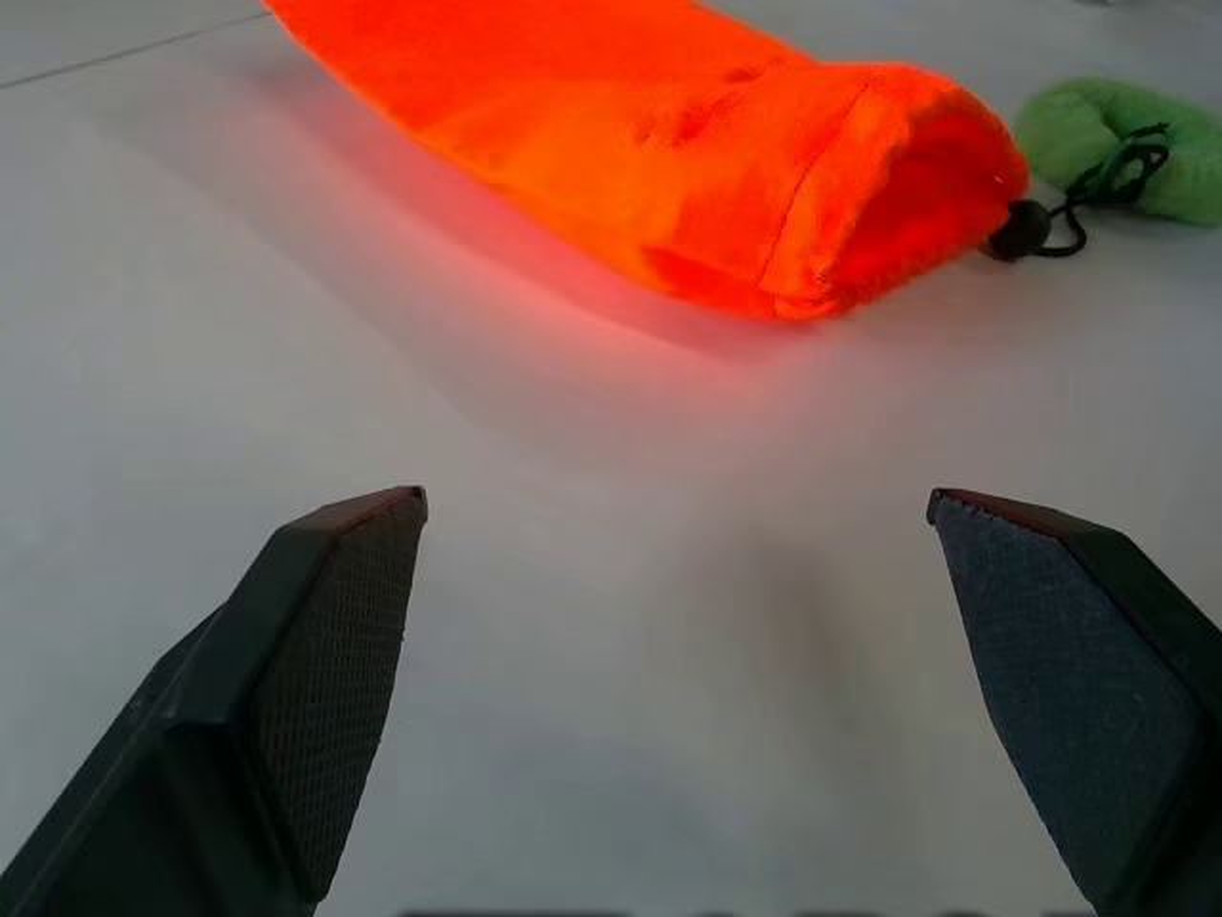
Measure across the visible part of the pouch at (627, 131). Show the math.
Actual size ~ 19.7 cm
Edges: (287, 29), (982, 239)
Size in the image = sqrt((982 - 287)**2 + (239 - 29)**2) = 726 px
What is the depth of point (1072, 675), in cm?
7.2
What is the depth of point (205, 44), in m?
0.275
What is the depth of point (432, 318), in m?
0.189
